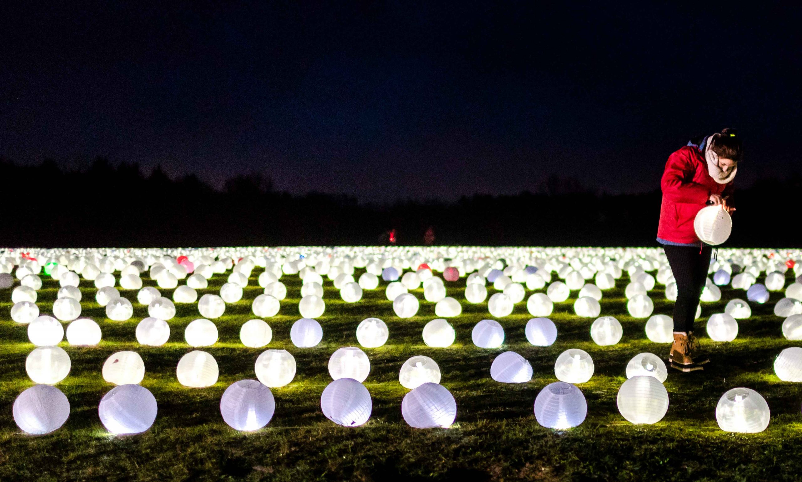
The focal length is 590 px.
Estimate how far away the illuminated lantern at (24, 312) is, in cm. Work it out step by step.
Edge pixels: (10, 312), (39, 312)
Physical size ≈ 34.7 cm
Size in the image = 39 - 10 = 29 px
Depth = focal length * physical size / size in the image = 590 * 34.7 / 29 = 706.0 cm
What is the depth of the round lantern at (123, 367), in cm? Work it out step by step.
Edge pixels: (102, 367), (144, 367)
Physical size ≈ 34.7 cm
Size in the image = 144 - 102 = 42 px
Depth = focal length * physical size / size in the image = 590 * 34.7 / 42 = 487.5 cm
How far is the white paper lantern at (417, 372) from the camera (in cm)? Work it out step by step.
Edge pixels: (399, 373), (440, 374)
Physical size ≈ 32.4 cm
Size in the image = sqrt((440 - 399)^2 + (374 - 373)^2) = 41 px
Depth = focal length * physical size / size in the image = 590 * 32.4 / 41 = 466.2 cm
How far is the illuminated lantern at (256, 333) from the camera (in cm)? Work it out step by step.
Edge pixels: (240, 333), (272, 333)
Physical size ≈ 33.7 cm
Size in the image = 272 - 240 = 32 px
Depth = focal length * physical size / size in the image = 590 * 33.7 / 32 = 621.3 cm
